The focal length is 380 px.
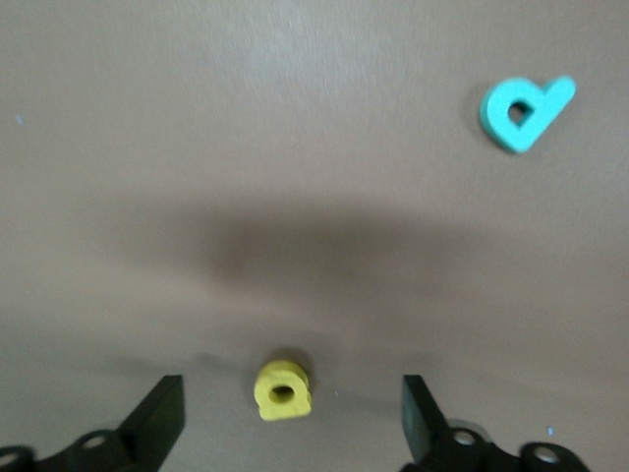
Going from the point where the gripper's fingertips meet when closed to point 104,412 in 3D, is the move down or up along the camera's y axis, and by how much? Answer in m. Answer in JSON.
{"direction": "down", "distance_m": 0.019}

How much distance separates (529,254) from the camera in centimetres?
16.3

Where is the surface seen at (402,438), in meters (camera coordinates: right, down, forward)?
(0.042, 0.097, 0.185)

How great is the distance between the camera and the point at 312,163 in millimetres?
152

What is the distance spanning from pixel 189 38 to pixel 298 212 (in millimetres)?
77

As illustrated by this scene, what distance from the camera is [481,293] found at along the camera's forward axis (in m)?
0.167

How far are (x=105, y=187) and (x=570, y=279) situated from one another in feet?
0.661

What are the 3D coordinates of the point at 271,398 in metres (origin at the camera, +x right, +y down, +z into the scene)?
(-0.021, 0.072, 0.172)

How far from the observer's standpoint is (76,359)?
17.1cm

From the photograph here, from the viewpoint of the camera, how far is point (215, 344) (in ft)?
0.561

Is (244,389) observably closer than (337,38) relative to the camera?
No

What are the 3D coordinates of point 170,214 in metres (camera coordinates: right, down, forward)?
(-0.060, -0.010, 0.156)

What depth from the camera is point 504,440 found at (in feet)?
0.612

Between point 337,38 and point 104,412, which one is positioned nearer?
point 337,38

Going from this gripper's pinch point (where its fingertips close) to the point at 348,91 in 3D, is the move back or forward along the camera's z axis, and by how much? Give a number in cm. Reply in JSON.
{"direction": "back", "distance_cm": 1.8}

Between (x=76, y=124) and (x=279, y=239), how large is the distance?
0.091 meters

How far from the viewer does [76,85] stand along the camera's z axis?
143 millimetres

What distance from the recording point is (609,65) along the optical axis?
0.145 m

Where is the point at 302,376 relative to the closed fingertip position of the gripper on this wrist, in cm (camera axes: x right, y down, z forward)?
(0.3, -0.1, 0.7)

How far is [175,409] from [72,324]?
6.6 cm

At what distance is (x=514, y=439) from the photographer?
18.7cm

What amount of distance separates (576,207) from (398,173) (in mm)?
78

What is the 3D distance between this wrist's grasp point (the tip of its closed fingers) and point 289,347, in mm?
16

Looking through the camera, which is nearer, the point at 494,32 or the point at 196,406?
the point at 494,32

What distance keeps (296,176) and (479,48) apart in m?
0.085
